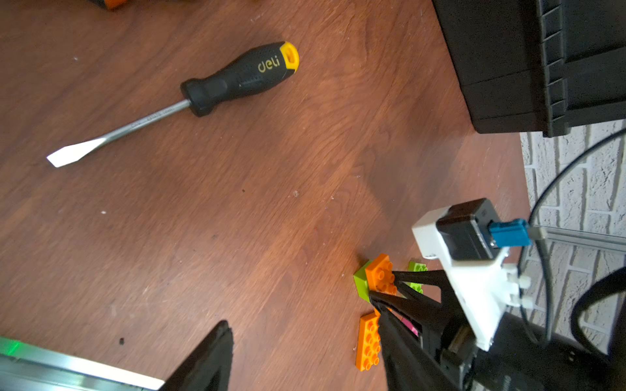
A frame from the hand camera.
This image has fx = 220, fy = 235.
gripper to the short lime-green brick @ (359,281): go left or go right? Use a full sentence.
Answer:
Relative to my fingers, the short lime-green brick @ (359,281) is on my right.
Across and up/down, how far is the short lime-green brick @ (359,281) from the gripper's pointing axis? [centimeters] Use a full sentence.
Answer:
It's 6.0 cm to the right and 11.2 cm down in the gripper's frame.
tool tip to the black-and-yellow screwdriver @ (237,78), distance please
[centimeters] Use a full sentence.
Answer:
The straight-line distance between the gripper tips and the black-and-yellow screwdriver @ (237,78) is 14.6 cm.
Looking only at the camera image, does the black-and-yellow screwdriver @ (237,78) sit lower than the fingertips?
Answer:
No.
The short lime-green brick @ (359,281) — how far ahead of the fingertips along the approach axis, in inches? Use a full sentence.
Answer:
The fingertips would draw even with the short lime-green brick @ (359,281) after a forward move of 5.1 in.
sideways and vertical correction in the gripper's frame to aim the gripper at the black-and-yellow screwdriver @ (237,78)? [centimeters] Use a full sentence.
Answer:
The gripper should go 4.9 cm to the left and 9.0 cm up.
